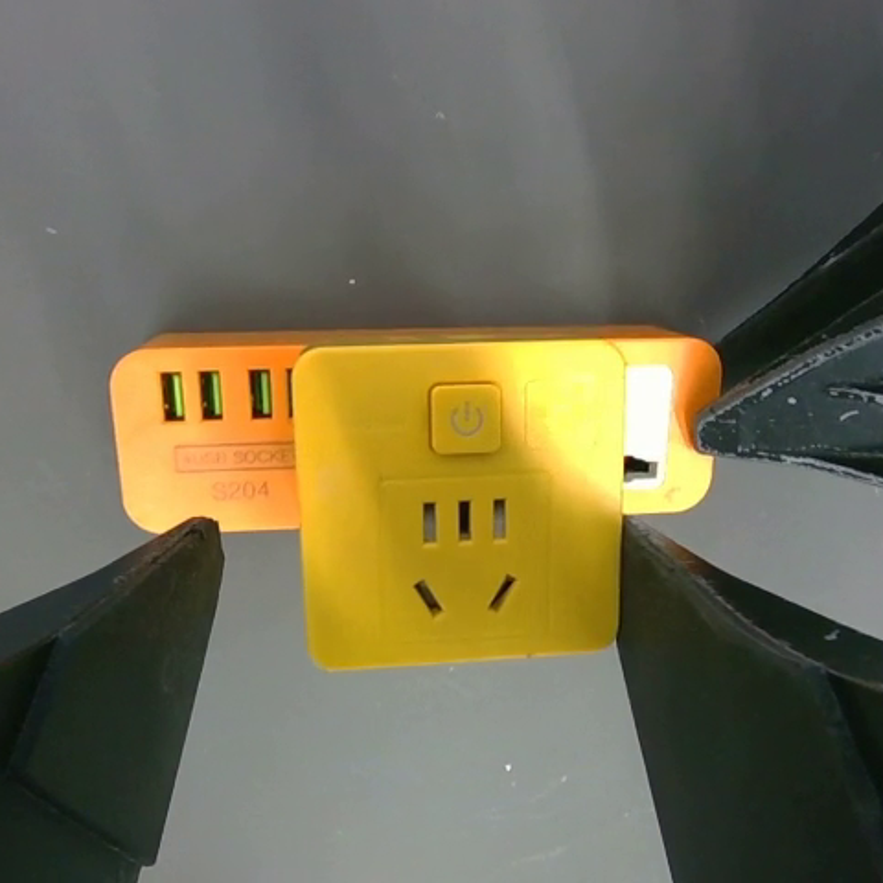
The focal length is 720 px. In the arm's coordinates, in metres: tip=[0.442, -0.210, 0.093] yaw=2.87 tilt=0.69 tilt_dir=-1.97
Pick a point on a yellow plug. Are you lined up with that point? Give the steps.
Yellow plug: pixel (458, 506)
Going straight down, the gripper lands at: (409, 535)
Error right in the image ≈ 0.007 m
Error up in the image ≈ 0.010 m
Image right, in the arm's axes = (cos(yaw), sin(yaw)) = (cos(2.87), sin(2.87)) = (-0.963, 0.268)
Image up, in the arm's axes = (-sin(yaw), cos(yaw)) = (-0.268, -0.963)
Move = error right * image right + error up * image up = 0.007 * (-0.963, 0.268) + 0.010 * (-0.268, -0.963) = (-0.009, -0.008) m
New position = tip + move = (0.442, -0.210) + (-0.009, -0.008) = (0.433, -0.218) m
Distance to move = sqrt((-0.009)^2 + (-0.008)^2) = 0.012 m
Lined up (within 0.02 m)? 0.012 < 0.02, so yes
